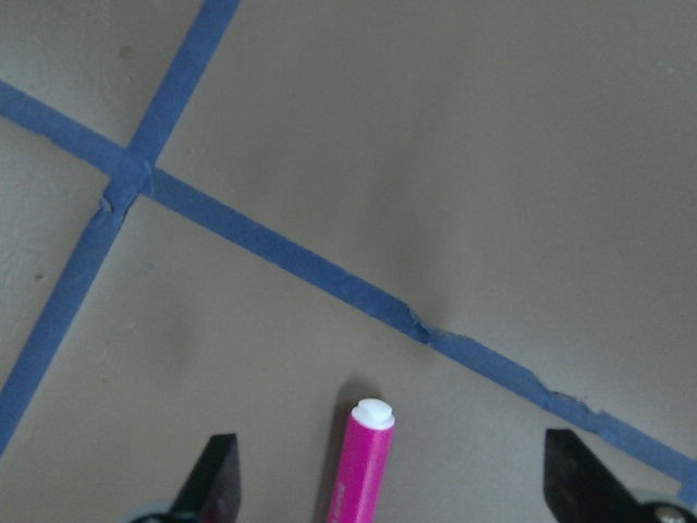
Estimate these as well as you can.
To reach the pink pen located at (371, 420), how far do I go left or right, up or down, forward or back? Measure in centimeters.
0.4 centimetres left, 0.1 centimetres up and 1.7 centimetres forward

